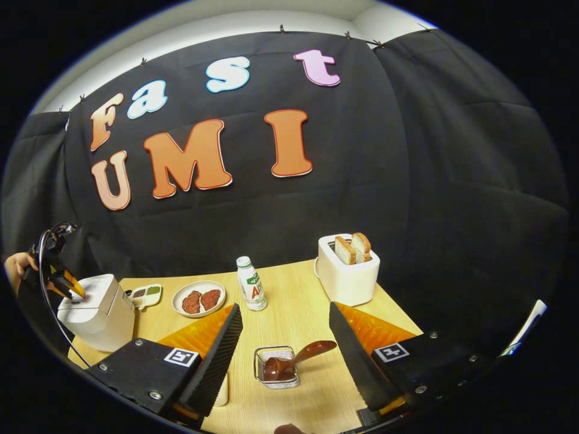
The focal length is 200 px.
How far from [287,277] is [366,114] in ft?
2.740

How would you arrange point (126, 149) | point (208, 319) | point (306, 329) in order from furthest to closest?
point (126, 149)
point (306, 329)
point (208, 319)

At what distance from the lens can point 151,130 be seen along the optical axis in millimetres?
585

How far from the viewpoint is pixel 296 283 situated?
633 mm

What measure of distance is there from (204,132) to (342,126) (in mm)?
562

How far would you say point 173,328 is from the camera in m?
0.409

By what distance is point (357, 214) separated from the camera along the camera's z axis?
32.31 inches

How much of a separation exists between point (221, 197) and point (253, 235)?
22.5cm

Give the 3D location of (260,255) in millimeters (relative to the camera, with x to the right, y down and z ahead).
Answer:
(-128, 191, 826)

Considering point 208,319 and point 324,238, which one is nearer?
point 208,319

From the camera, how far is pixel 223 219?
2.493 feet

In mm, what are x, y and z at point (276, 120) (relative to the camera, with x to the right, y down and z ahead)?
(-46, -430, 670)

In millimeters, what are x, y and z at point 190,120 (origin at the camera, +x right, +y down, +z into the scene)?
(-393, -444, 614)

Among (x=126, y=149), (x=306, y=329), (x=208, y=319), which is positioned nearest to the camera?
(x=208, y=319)

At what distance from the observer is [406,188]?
0.803 metres

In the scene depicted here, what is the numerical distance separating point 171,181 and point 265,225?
452 mm

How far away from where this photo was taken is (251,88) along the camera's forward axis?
24.08 inches

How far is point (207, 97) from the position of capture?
59.5cm

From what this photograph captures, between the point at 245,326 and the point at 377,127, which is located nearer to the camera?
the point at 245,326

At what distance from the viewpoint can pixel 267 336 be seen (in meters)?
0.397

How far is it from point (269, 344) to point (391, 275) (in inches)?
32.87

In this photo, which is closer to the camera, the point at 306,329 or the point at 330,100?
the point at 306,329

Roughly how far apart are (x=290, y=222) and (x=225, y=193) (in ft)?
0.968
